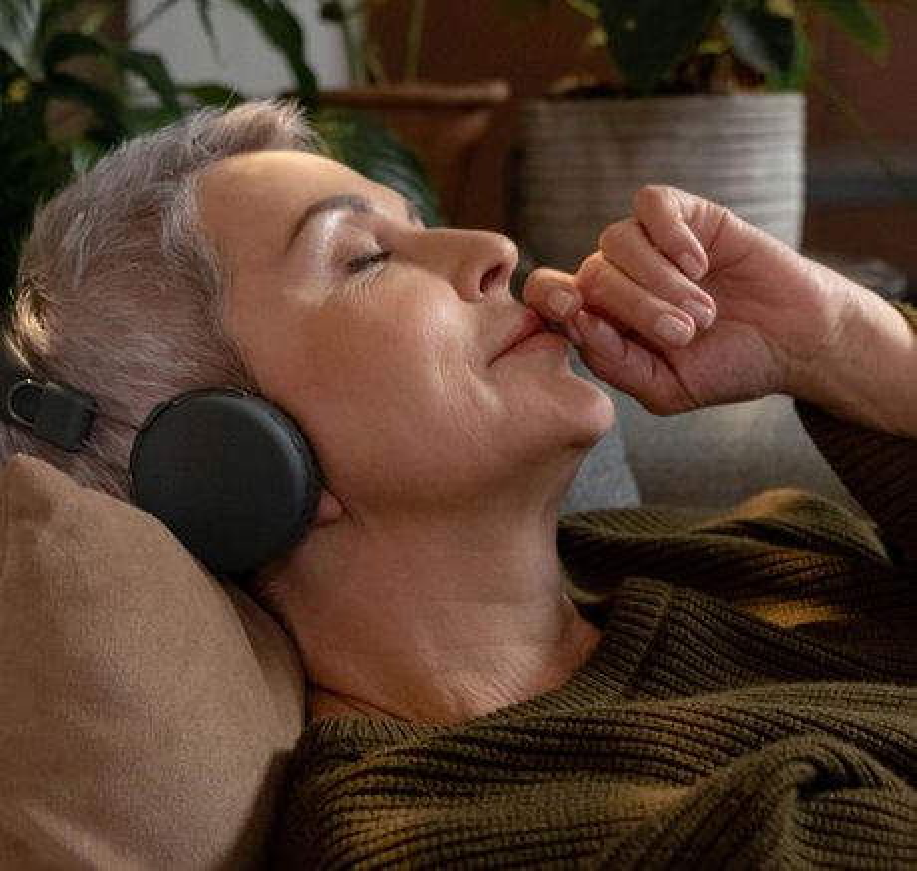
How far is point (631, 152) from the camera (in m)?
1.598
